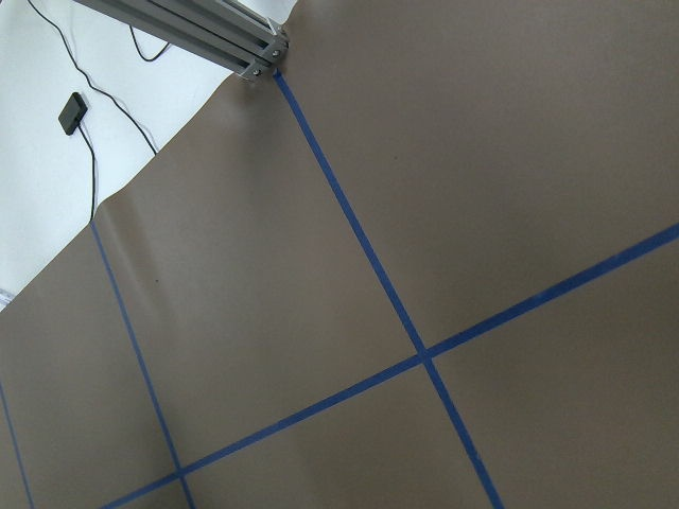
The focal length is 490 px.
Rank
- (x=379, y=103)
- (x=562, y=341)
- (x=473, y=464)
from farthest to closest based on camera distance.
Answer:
(x=379, y=103), (x=473, y=464), (x=562, y=341)

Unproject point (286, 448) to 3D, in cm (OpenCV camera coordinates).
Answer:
(-6.2, 22.8, 57.2)

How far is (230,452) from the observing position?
61.7 centimetres

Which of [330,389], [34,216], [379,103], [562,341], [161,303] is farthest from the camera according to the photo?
[34,216]

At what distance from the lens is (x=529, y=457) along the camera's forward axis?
17.09 inches

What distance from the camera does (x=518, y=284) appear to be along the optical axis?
438 millimetres

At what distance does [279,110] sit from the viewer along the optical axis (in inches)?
22.50

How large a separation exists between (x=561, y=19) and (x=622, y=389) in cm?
31.5

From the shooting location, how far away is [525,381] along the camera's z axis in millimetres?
436

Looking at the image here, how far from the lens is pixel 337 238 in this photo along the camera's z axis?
534 mm

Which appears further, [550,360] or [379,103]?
[379,103]

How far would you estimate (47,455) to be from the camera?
0.831 m

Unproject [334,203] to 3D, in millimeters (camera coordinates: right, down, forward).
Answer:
(-5, -54, 536)

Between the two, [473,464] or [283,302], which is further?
[283,302]

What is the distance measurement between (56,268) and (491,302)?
710 millimetres

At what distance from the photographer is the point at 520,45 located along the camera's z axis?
0.435 metres

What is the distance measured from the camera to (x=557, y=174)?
0.421 metres

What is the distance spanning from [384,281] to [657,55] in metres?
0.301

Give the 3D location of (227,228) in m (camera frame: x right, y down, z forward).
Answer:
(-0.141, -0.031, 0.616)

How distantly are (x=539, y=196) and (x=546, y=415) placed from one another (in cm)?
19.1

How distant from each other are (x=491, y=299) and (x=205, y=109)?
42.8 centimetres

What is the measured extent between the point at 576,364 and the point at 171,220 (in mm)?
519

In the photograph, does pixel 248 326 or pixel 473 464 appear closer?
pixel 473 464
